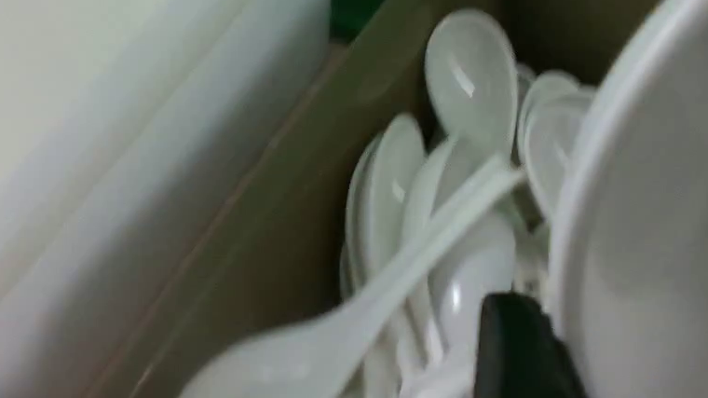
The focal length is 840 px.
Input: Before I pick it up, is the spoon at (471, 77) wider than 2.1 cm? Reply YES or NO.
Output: YES.
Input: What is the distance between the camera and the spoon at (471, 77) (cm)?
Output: 32.7 cm.
